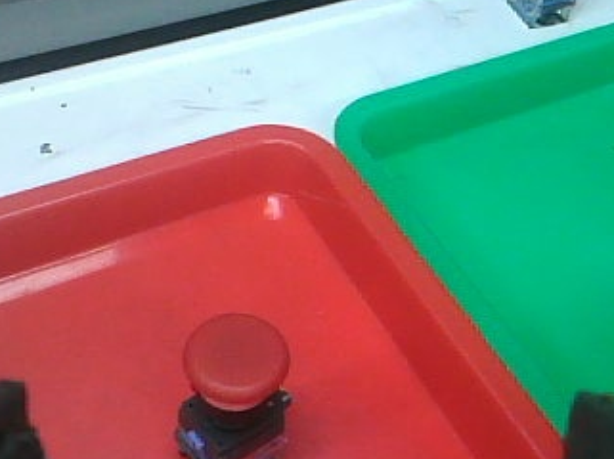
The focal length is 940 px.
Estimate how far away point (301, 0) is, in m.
0.613
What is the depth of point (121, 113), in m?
0.527
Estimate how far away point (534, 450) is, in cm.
37.2
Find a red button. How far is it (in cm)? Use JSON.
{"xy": [236, 358], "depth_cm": 33.2}
